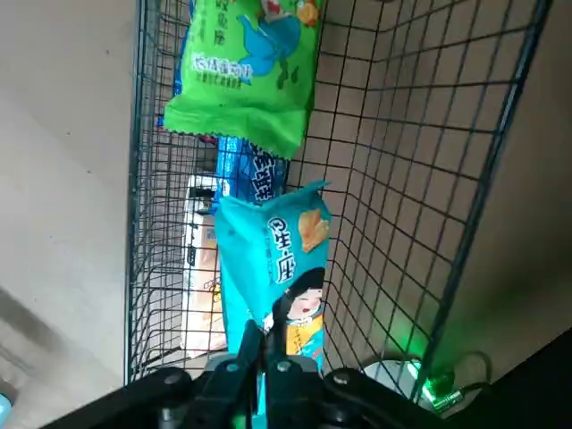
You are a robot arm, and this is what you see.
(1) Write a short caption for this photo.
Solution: Snack packets in a wire basket
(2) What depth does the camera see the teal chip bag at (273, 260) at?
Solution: Around 14.0 centimetres
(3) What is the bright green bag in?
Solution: In a dark wire basket
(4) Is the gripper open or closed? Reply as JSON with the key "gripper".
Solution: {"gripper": "closed"}
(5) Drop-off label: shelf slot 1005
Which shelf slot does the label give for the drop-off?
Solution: The label gives shelf slot 1005.
